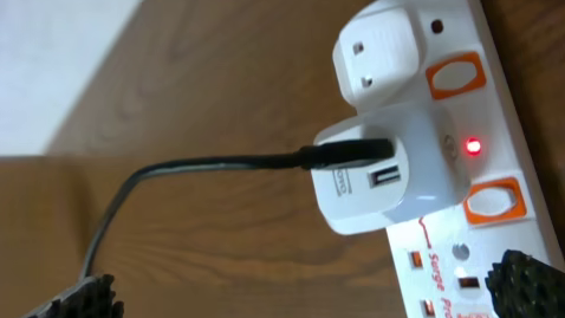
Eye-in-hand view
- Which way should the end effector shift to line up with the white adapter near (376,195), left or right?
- Right
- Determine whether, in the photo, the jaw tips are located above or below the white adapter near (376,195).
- Below
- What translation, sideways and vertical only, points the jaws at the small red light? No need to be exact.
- Right: 3 inches, up: 0 inches
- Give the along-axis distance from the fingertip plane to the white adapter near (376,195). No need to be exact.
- 2 inches
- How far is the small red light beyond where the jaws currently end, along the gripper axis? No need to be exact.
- 3 inches
